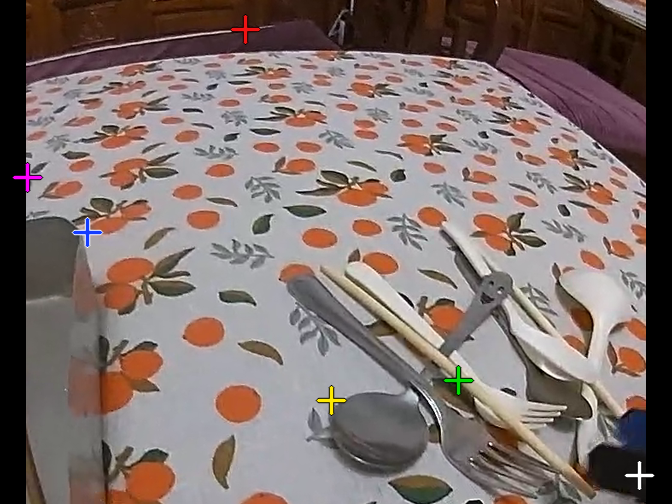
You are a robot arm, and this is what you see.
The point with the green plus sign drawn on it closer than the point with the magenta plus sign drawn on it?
yep
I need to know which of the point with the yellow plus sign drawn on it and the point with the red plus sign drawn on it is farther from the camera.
Looks like the point with the red plus sign drawn on it.
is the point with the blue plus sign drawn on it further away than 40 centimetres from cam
nope
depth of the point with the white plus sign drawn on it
That's 15 centimetres.
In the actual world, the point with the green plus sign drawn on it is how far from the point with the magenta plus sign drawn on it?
I'd say 36 centimetres.
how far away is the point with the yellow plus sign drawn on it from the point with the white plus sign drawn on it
It's about 14 centimetres.
